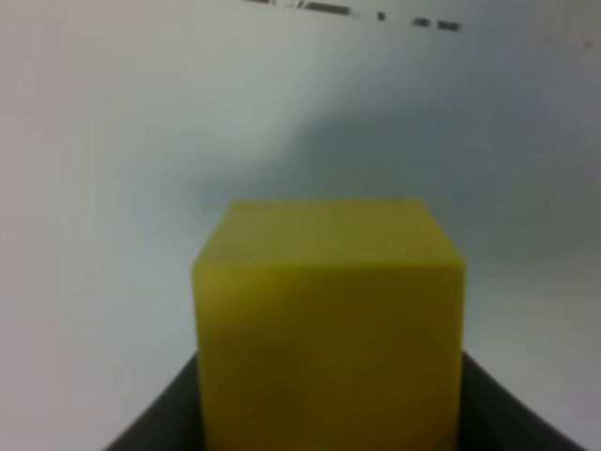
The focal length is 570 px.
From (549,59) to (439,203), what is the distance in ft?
0.16

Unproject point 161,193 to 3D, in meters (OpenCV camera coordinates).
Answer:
(-0.042, -0.010, 0.171)

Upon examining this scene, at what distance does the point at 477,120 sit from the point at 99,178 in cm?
11.1

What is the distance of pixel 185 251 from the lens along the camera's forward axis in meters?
0.17

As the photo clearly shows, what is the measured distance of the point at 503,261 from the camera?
16.9 cm

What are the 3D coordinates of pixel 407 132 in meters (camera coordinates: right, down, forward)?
(0.030, -0.026, 0.162)

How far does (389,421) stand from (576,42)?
0.12 metres

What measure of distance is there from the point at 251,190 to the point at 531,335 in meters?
0.10

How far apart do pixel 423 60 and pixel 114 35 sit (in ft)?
0.28

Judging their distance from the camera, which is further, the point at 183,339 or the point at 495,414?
the point at 183,339

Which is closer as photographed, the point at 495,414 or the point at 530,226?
the point at 495,414

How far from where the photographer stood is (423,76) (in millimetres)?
158

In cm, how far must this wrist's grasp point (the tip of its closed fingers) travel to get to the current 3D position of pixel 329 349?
2.6

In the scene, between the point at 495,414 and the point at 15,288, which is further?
the point at 15,288

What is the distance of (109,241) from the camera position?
0.577ft

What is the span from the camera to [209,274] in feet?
0.30

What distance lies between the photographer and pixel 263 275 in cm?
9.2

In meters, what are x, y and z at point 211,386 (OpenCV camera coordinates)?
(-0.015, 0.027, 0.098)

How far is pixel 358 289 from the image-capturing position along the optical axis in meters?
0.09

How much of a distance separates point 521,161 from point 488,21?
3.9 centimetres

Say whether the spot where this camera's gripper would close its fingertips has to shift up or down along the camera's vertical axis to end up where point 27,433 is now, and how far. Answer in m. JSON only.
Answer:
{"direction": "down", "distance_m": 0.040}

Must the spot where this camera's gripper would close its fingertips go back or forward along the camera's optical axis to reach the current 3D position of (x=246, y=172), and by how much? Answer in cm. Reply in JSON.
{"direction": "forward", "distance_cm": 4.7}

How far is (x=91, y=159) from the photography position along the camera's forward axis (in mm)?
170

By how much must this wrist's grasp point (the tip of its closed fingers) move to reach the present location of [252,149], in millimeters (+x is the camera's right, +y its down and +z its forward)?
(-17, -52, 46)

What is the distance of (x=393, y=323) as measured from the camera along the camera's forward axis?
95 millimetres
